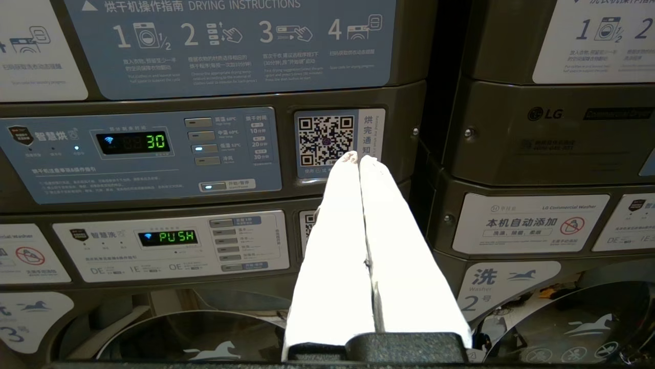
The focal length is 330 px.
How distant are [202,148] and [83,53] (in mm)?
132

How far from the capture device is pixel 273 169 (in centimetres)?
38.9

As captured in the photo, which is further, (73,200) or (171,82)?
(73,200)

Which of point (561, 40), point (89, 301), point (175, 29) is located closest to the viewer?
point (175, 29)

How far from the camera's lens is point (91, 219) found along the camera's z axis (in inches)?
16.32

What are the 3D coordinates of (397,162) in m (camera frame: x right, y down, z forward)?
(0.086, -0.032, 0.421)

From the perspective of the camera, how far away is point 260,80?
1.093 ft

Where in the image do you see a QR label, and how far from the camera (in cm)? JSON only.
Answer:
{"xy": [326, 135], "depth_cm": 38.0}

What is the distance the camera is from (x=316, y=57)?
0.329 meters

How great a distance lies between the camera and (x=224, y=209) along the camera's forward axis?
0.415m

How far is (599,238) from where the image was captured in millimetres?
490

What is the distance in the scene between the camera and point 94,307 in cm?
50.5

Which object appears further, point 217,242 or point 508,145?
point 217,242

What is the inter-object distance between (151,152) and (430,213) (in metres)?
0.383

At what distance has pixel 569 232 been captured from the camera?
48.1cm

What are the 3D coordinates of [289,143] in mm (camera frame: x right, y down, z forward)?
(-44, -50, 378)

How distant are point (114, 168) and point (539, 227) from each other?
55.0 centimetres

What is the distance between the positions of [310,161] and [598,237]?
43.8cm
